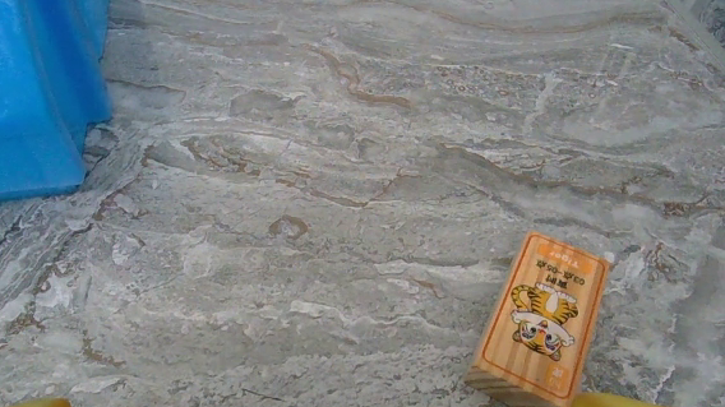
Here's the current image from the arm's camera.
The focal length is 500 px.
Tell me how wide the small wooden block at (527, 365) is.
=> 1.1 inches or so.
